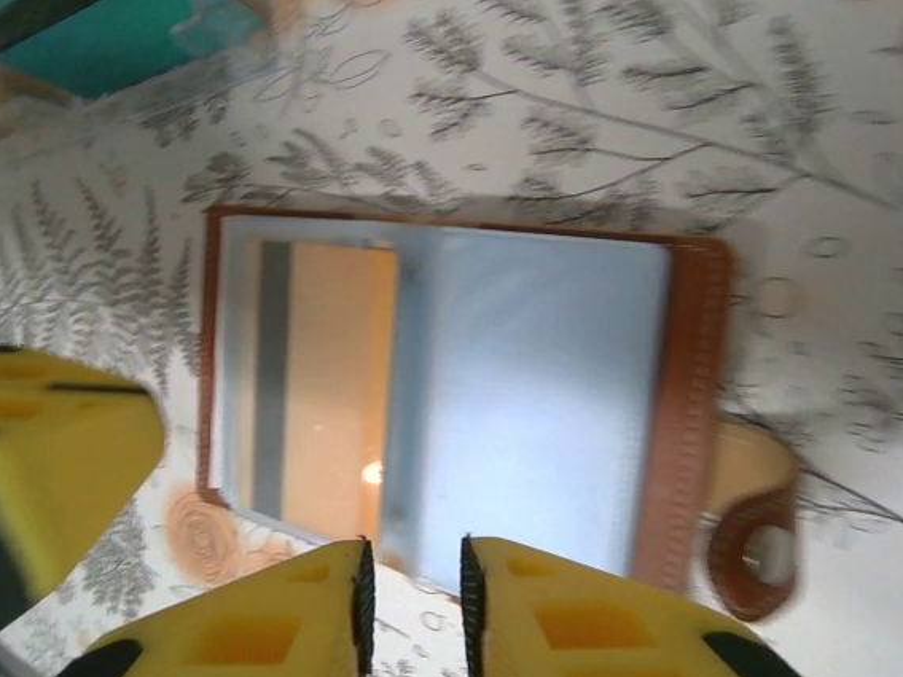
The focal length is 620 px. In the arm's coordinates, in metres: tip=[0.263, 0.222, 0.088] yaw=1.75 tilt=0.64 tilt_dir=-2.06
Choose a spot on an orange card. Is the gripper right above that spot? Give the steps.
Orange card: at (336, 378)
Going straight down, the gripper lands at: (554, 458)
Gap right in the image ≈ -0.062 m
Gap up in the image ≈ 0.017 m
Image right, in the arm's axes = (cos(yaw), sin(yaw)) = (cos(1.75), sin(1.75)) = (-0.178, 0.984)
Image up, in the arm's axes = (-sin(yaw), cos(yaw)) = (-0.984, -0.178)
Move = gap right * image right + gap up * image up = -0.062 * (-0.178, 0.984) + 0.017 * (-0.984, -0.178) = (-0.006, -0.064) m
Target = tip + move = (0.263, 0.222) + (-0.006, -0.064) = (0.257, 0.158) m
Length of the move = sqrt((-0.006)^2 + (-0.064)^2) = 0.064 m
Lined up (within 0.02 m)? 0.064 >= 0.02, so no
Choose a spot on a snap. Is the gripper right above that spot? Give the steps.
Snap: at (754, 524)
Going straight down, the gripper lands at: (554, 458)
Gap right in the image ≈ 0.044 m
Gap up in the image ≈ -0.011 m
Image right, in the arm's axes = (cos(yaw), sin(yaw)) = (cos(1.75), sin(1.75)) = (-0.178, 0.984)
Image up, in the arm's axes = (-sin(yaw), cos(yaw)) = (-0.984, -0.178)
Move = gap right * image right + gap up * image up = 0.044 * (-0.178, 0.984) + (-0.011) * (-0.984, -0.178) = (0.003, 0.045) m
Target = tip + move = (0.263, 0.222) + (0.003, 0.045) = (0.266, 0.267) m
Length of the move = sqrt(0.003^2 + 0.045^2) = 0.045 m
Lined up (within 0.02 m)? 0.045 >= 0.02, so no
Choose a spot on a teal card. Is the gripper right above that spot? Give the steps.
Teal card: at (104, 15)
Going straight down, the gripper lands at: (554, 458)
Gap right in the image ≈ -0.127 m
Gap up in the image ≈ 0.126 m
Image right, in the arm's axes = (cos(yaw), sin(yaw)) = (cos(1.75), sin(1.75)) = (-0.178, 0.984)
Image up, in the arm's axes = (-sin(yaw), cos(yaw)) = (-0.984, -0.178)
Move = gap right * image right + gap up * image up = -0.127 * (-0.178, 0.984) + 0.126 * (-0.984, -0.178) = (-0.101, -0.147) m
Target = tip + move = (0.263, 0.222) + (-0.101, -0.147) = (0.162, 0.075) m
Length of the move = sqrt((-0.101)^2 + (-0.147)^2) = 0.178 m
Lined up (within 0.02 m)? 0.178 >= 0.02, so no
